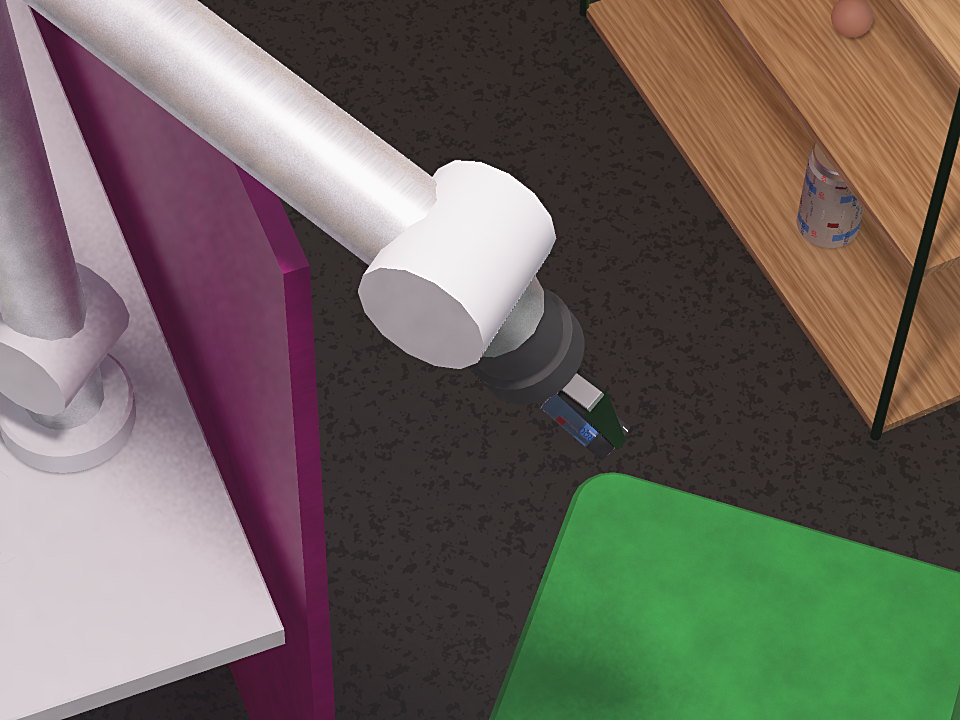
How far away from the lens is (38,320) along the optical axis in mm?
2218

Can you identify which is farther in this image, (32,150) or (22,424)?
(22,424)

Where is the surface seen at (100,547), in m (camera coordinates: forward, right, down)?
(2.322, -0.336, 0.166)

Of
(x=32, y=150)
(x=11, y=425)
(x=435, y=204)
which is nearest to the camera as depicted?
(x=435, y=204)

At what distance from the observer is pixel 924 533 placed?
3.089m

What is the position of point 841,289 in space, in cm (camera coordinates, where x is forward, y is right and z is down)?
(327.5, 45.2, -8.8)

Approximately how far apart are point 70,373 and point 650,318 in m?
1.158

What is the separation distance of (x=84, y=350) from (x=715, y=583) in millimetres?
660

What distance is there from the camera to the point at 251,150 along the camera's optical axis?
175.3 cm

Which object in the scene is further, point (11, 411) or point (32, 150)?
point (11, 411)

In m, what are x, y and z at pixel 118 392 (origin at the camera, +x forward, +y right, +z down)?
(2.375, -0.328, 0.029)

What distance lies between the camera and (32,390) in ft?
7.457

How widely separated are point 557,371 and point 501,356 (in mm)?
52

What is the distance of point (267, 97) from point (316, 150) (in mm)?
50

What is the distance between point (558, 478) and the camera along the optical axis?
3.123 metres

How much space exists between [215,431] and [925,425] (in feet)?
3.488

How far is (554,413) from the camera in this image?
195.6cm

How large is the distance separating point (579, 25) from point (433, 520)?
80.7 centimetres

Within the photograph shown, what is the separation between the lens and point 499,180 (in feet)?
5.686

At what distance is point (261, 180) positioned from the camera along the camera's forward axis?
1.771 m

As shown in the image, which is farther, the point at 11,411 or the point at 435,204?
the point at 11,411

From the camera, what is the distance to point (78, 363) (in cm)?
225.8

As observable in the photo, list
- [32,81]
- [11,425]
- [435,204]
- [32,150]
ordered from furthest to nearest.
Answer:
[32,81] → [11,425] → [32,150] → [435,204]
